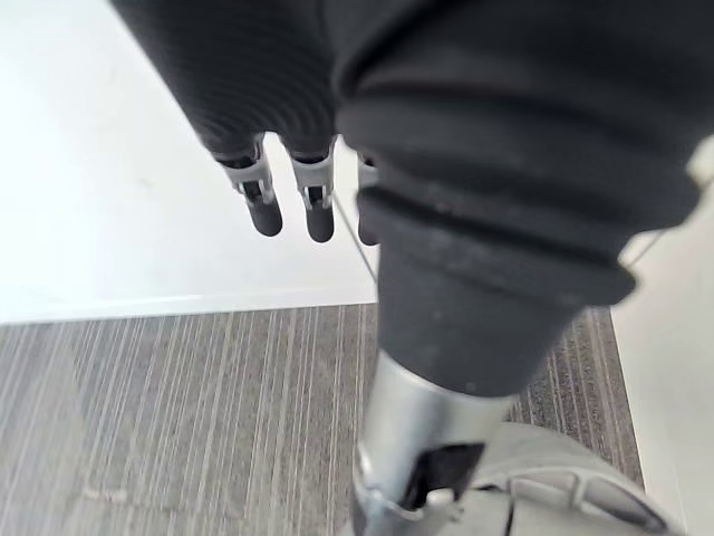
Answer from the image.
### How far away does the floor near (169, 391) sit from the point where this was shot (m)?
About 0.708 metres

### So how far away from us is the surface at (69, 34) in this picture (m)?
About 0.239 metres

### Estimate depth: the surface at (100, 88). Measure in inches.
About 11.1 inches

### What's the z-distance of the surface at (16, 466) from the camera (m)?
About 0.720 metres

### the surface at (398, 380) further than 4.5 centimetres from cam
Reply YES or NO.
YES

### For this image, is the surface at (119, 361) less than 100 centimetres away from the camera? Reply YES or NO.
YES

